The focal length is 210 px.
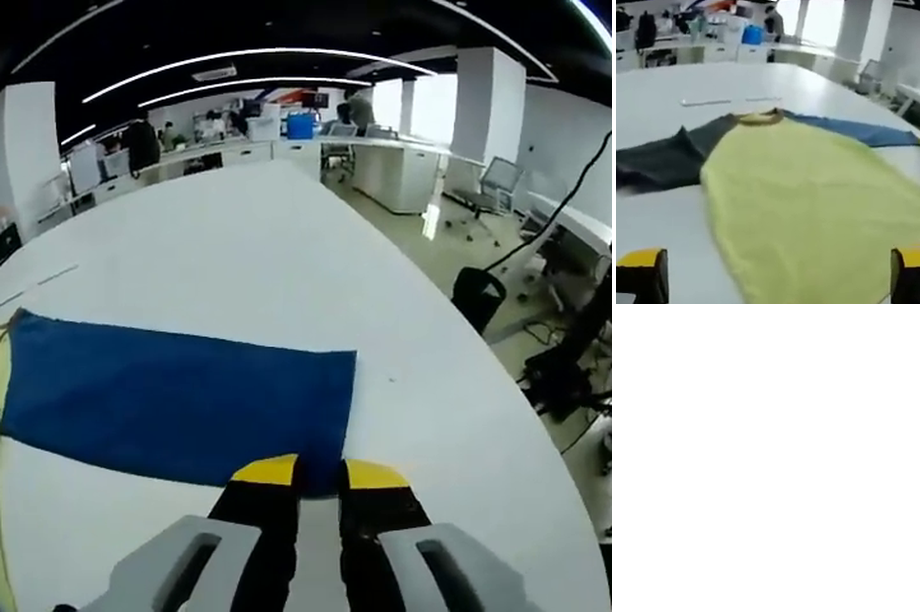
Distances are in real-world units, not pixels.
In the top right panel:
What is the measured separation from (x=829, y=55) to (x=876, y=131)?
2.919m

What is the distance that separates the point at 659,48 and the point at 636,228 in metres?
2.349

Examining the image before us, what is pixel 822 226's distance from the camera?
24.2 centimetres

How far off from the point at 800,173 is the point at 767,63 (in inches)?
38.63

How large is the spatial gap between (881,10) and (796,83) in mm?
4115

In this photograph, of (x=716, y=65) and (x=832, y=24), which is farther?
(x=832, y=24)

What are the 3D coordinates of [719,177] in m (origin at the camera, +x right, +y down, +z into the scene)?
(-0.069, 0.036, 0.297)

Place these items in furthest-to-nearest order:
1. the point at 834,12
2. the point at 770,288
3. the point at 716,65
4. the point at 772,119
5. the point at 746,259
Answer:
the point at 834,12
the point at 716,65
the point at 772,119
the point at 746,259
the point at 770,288

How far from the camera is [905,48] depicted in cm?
351.9

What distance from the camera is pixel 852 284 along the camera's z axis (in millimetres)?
174

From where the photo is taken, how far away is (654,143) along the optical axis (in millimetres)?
337

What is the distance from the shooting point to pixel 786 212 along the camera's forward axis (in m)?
0.256

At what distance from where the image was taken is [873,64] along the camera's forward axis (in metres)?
2.965

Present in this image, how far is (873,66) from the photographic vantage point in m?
2.970

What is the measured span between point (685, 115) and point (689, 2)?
6528 millimetres

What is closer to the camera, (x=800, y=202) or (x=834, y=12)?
(x=800, y=202)

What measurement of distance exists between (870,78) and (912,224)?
128.49 inches

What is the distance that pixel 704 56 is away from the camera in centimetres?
215.3

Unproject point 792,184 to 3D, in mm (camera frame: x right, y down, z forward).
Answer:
(35, 48, 302)

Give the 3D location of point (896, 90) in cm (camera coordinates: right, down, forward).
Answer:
(151.2, -75.6, 207.1)

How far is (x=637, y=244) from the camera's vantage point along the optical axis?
0.187m

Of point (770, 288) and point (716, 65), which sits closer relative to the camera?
point (770, 288)

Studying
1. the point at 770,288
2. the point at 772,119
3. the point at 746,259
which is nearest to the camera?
the point at 770,288
